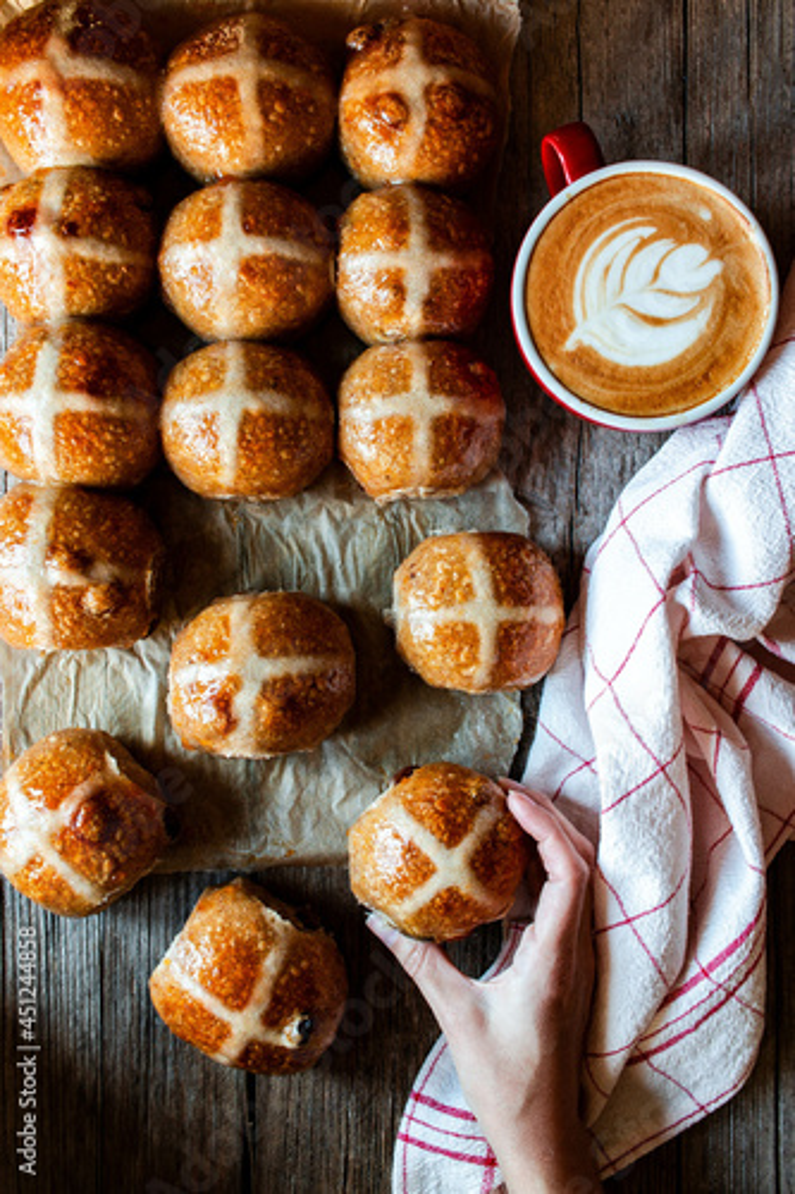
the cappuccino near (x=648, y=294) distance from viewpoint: 0.494 meters
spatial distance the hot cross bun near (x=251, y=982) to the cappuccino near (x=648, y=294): 0.301 meters
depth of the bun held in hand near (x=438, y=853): 0.506 meters
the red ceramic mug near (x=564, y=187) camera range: 0.499 meters
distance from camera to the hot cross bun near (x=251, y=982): 0.514 meters
